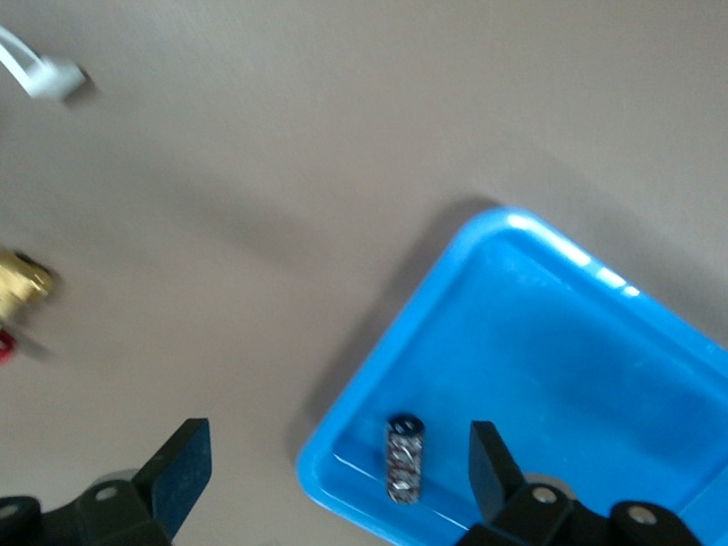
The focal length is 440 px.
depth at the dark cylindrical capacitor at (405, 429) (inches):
12.9
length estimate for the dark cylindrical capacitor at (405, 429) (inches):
2.6
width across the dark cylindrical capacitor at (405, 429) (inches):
1.0
